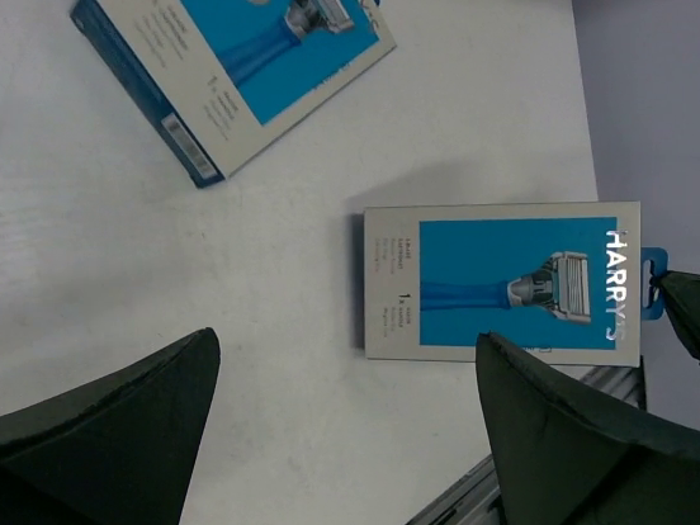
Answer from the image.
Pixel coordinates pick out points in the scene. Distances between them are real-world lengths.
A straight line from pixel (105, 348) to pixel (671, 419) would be 0.812 m long.
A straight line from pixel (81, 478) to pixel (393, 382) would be 0.351 m long.
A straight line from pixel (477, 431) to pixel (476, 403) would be 0.028 m long.
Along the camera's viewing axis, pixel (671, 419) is 0.743 m out.
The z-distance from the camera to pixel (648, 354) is 0.751 m.
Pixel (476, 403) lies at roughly 0.484 m from the camera.
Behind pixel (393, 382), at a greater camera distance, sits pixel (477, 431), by 0.071 m.
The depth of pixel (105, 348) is 0.272 m.
